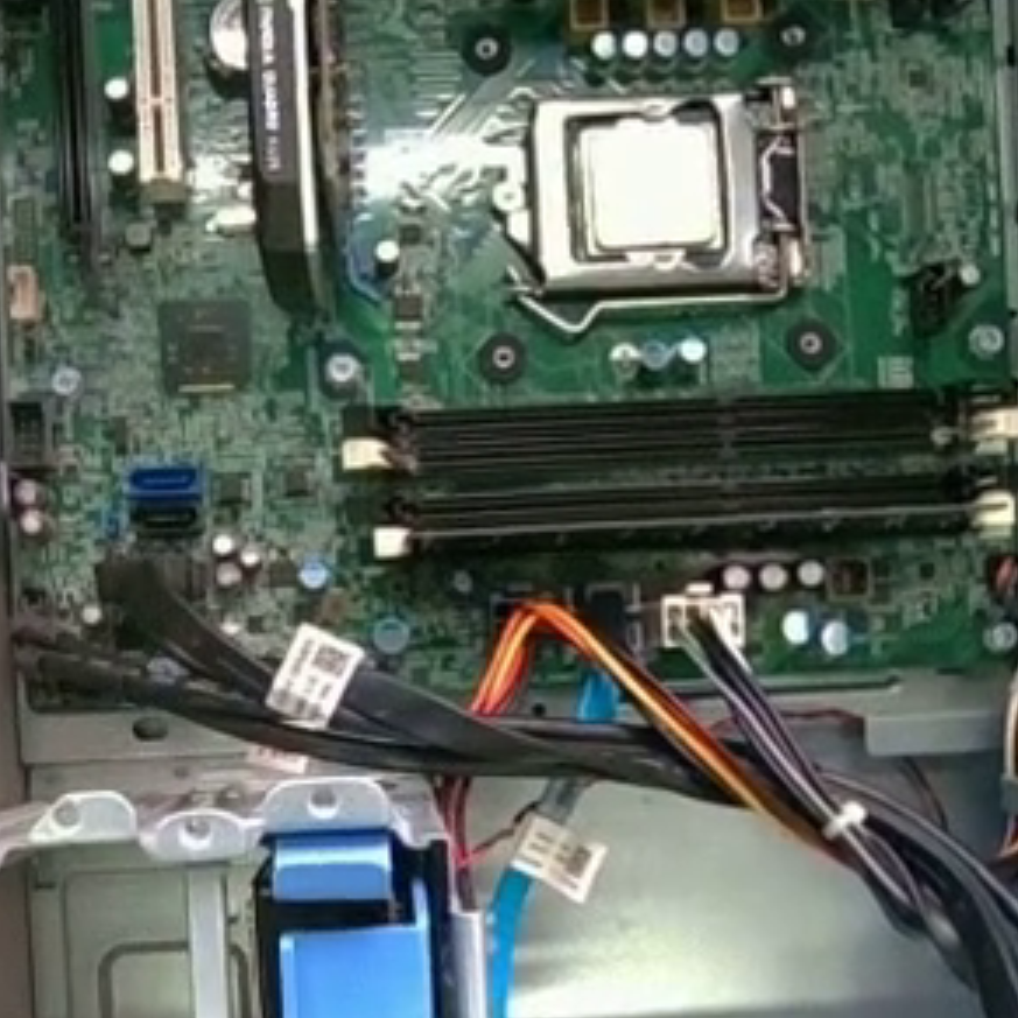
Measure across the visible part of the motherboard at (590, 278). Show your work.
Physical size ≈ 24.4 cm
Endpoints: (5, 278), (1005, 278)
Size in the image = 1005 − 5 = 1000 px
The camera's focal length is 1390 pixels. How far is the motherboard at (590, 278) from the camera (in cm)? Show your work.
Distance = focal length × physical size / size in the image = 1390 × 24.4 / 1000 = 33.9 cm
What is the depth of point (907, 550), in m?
0.341
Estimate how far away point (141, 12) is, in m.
0.323
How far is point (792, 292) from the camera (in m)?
0.338
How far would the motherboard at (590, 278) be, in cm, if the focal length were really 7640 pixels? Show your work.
Distance = focal length × physical size / size in the image = 7640 × 24.4 / 1000 = 186.4 cm
